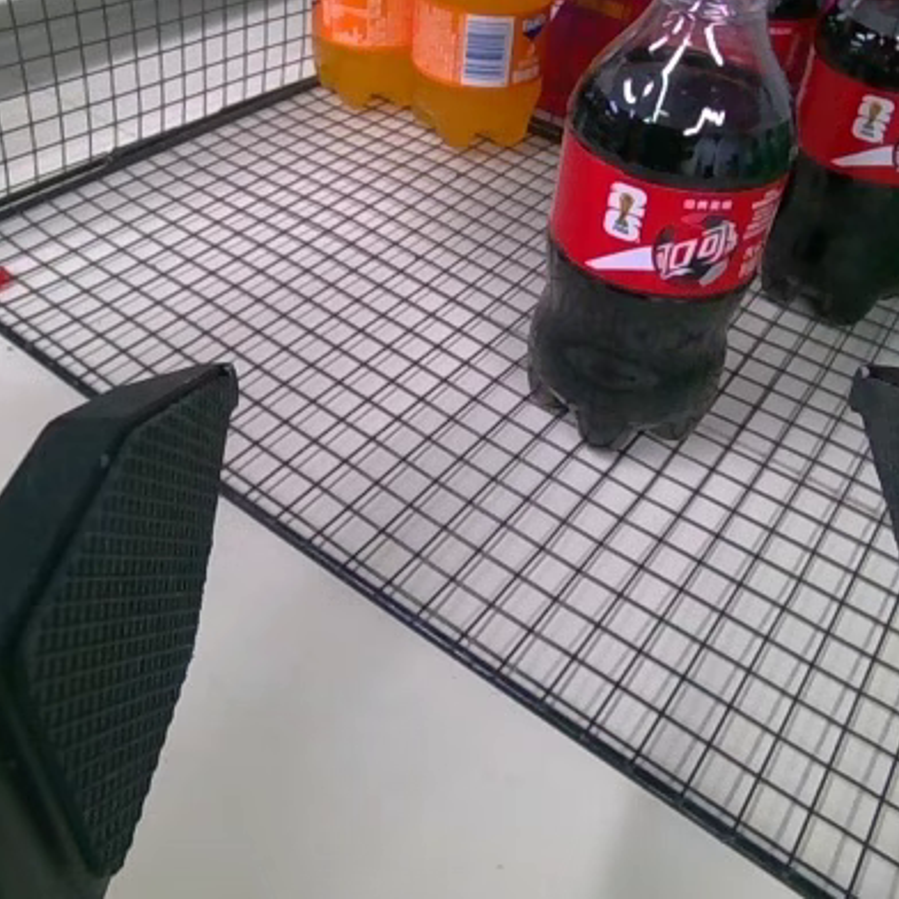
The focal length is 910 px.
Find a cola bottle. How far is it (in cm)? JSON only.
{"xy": [666, 232], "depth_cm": 23.4}
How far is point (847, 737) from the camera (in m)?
0.215
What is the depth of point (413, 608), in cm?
23.2
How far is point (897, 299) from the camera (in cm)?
35.8
